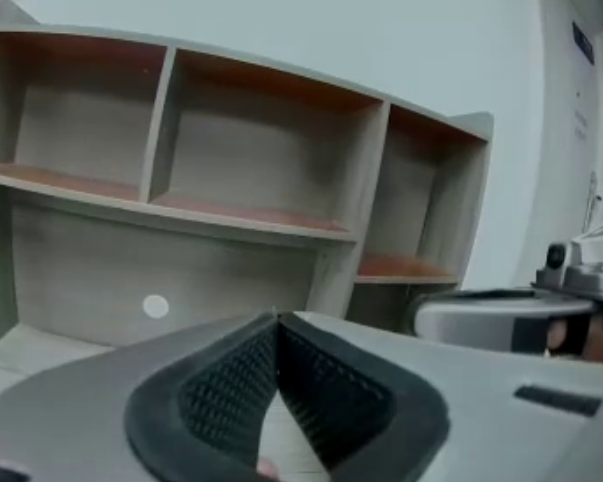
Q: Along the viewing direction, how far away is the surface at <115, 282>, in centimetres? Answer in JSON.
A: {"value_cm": 44.3}
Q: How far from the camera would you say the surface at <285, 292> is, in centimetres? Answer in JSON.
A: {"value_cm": 54.9}
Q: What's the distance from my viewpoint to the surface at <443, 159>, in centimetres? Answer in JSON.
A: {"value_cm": 55.7}
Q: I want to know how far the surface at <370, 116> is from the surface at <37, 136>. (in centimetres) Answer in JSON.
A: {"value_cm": 59.1}
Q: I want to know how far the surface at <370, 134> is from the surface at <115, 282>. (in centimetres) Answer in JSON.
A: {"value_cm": 52.9}
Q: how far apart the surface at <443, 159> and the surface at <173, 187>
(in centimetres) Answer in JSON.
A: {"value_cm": 57.8}
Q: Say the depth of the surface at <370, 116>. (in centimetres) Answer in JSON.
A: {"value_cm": 39.0}
